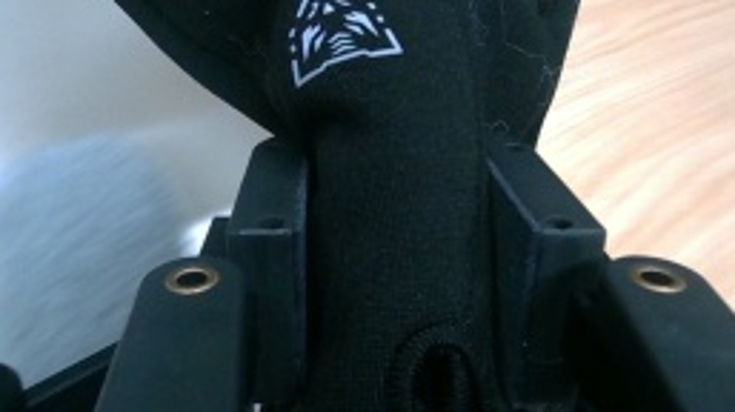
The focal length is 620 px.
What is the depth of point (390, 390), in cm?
8.0
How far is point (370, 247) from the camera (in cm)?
8.8
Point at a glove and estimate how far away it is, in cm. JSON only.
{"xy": [390, 281], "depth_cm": 8.5}
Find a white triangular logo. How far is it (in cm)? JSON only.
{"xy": [341, 30], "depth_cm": 9.6}
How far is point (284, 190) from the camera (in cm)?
9.1
